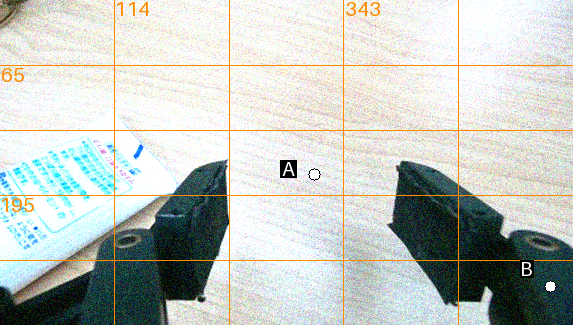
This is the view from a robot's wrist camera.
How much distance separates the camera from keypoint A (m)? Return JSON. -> {"result_m": 0.145}
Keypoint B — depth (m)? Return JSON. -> {"result_m": 0.051}
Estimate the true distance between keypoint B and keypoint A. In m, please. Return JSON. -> {"result_m": 0.101}
